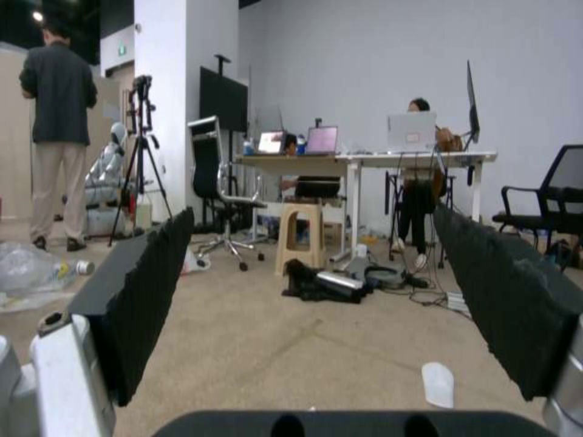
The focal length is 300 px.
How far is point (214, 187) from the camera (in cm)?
234.1
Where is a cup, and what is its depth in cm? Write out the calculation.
Pixel: (439, 384)
Opposite edges: (423, 385), (454, 385)
Size in pixels = 454 - 423 = 31 px
Physical size ≈ 11.0 cm
Distance from the camera = focal length * physical size / size in pixels = 300 * 11.0 / 31 = 106.5 cm
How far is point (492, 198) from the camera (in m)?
3.670
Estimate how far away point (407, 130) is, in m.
2.240
